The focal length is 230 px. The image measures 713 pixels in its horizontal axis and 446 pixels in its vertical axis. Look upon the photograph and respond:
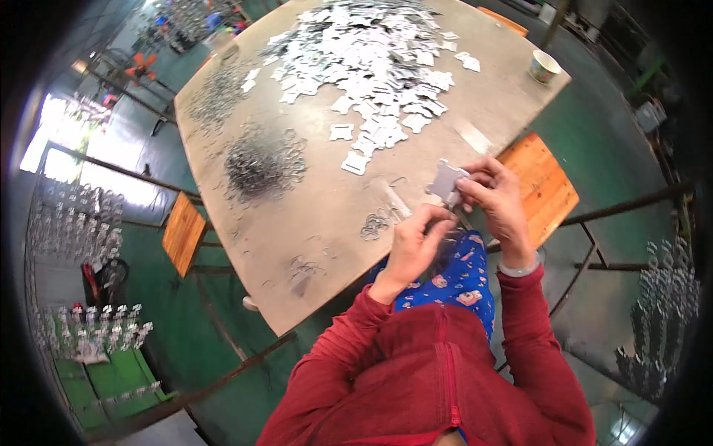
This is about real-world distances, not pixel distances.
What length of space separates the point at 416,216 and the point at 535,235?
0.503 meters

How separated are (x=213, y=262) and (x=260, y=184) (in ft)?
4.246

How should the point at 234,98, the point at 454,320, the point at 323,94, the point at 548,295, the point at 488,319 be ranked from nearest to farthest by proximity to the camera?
the point at 454,320 < the point at 488,319 < the point at 323,94 < the point at 234,98 < the point at 548,295

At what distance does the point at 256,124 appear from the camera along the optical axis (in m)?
0.554

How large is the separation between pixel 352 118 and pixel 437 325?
1.572ft

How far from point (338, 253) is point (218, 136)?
1.790 feet

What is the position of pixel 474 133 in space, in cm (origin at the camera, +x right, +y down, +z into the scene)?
(25.7, -21.3, 43.9)

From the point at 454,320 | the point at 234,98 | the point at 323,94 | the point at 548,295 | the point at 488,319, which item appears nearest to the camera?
the point at 454,320

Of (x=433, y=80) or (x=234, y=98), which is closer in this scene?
(x=433, y=80)

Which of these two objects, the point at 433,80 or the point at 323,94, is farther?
the point at 323,94

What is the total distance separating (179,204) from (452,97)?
1.112 meters

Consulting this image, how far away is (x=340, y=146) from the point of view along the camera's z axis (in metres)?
0.495

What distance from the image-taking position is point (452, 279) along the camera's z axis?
22.33 inches

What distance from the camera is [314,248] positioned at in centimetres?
47.9

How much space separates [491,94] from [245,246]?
2.417 feet

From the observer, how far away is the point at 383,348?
1.204 ft

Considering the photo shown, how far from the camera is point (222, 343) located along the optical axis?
1.211 m

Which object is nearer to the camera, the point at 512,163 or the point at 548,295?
the point at 512,163

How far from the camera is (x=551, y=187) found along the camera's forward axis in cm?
52.7

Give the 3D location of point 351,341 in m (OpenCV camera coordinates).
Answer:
(-0.016, 0.173, 0.317)

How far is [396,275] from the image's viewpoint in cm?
29.7

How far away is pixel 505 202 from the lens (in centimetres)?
22.8

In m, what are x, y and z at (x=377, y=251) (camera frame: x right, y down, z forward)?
(0.032, 0.048, 0.451)
